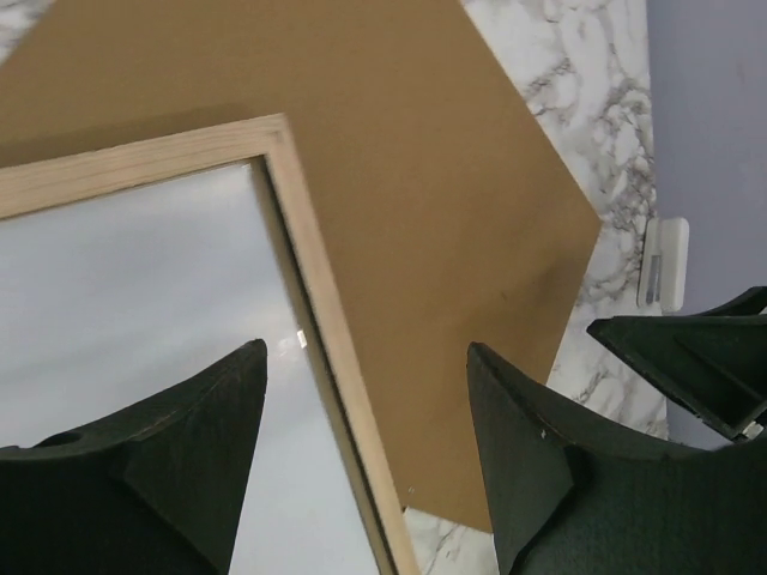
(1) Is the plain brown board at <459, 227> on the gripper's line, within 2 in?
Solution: No
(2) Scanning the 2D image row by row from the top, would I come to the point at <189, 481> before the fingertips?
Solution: No
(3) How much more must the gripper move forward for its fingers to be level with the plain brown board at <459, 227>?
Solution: About 165 mm
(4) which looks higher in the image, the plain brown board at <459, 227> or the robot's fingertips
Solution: The plain brown board at <459, 227>
